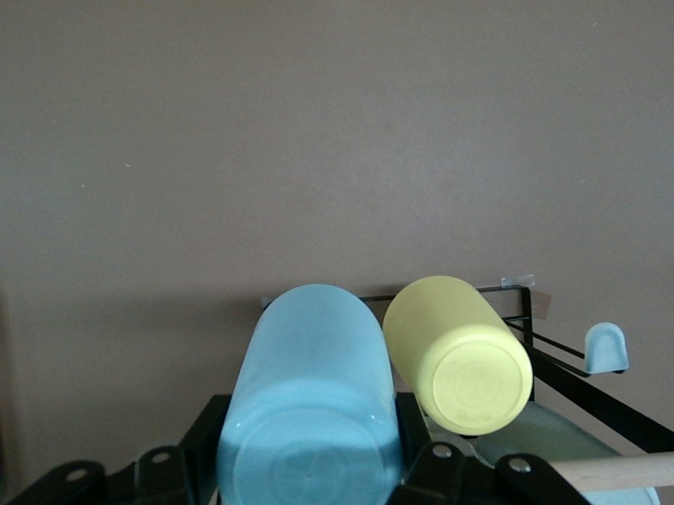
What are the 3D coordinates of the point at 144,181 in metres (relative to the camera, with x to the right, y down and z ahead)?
(-0.163, -0.063, 0.339)

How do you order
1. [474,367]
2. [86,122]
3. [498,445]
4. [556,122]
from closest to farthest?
[474,367]
[498,445]
[86,122]
[556,122]

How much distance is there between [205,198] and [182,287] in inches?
3.09

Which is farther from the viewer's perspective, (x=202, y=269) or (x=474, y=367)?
(x=202, y=269)

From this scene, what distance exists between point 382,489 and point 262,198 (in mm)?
267

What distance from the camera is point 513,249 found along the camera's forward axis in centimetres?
36.0

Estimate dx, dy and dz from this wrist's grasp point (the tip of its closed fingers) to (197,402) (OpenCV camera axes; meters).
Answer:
(-0.114, 0.064, 0.188)

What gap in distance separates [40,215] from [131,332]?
0.123 metres

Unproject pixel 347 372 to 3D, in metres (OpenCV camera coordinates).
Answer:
(0.002, 0.037, 0.131)

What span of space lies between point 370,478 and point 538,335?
0.977 feet

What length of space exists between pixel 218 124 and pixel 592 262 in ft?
1.147

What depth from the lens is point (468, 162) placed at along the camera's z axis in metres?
0.353

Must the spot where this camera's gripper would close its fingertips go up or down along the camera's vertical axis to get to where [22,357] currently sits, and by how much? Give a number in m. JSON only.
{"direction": "down", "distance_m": 0.023}

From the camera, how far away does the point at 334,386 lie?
0.401ft

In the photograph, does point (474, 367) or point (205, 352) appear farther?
point (205, 352)

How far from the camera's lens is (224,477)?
118mm

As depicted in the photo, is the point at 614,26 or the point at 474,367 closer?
the point at 474,367

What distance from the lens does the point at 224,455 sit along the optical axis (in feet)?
0.386

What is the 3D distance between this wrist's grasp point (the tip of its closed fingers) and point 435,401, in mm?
66

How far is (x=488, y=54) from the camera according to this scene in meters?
0.348

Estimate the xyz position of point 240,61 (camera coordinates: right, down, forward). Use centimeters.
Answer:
(-8.3, -16.3, 33.8)

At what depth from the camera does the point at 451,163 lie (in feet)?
1.157

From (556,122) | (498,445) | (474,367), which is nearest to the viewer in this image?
(474,367)

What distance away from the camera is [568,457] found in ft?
0.702

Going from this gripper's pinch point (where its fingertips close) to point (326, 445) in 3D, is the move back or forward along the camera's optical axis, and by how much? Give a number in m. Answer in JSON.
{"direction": "back", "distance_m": 0.048}

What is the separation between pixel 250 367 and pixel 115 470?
0.302m

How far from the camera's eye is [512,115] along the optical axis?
13.89 inches
